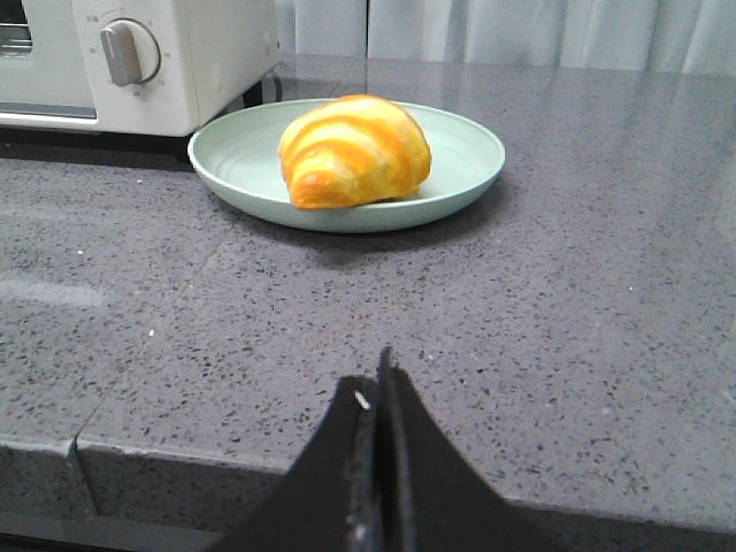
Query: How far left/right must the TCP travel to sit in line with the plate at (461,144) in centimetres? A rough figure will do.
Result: 6 centimetres right
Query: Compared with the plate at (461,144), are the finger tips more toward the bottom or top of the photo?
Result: bottom
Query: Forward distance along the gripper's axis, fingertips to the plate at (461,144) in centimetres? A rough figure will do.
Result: 31 centimetres
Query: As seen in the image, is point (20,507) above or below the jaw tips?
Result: below
